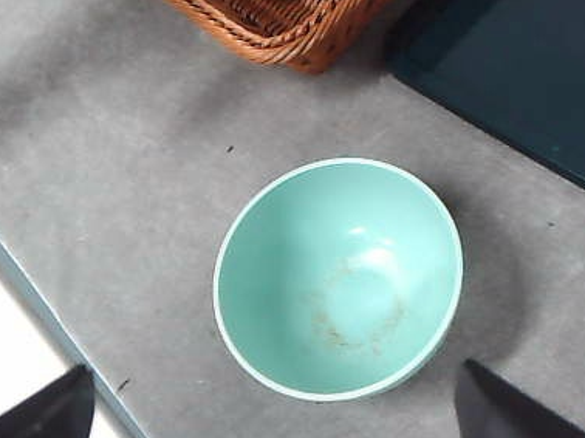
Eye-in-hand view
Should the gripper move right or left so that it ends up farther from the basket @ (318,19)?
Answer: left
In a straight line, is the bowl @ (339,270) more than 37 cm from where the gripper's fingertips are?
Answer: no
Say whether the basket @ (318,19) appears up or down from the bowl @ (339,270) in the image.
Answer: up
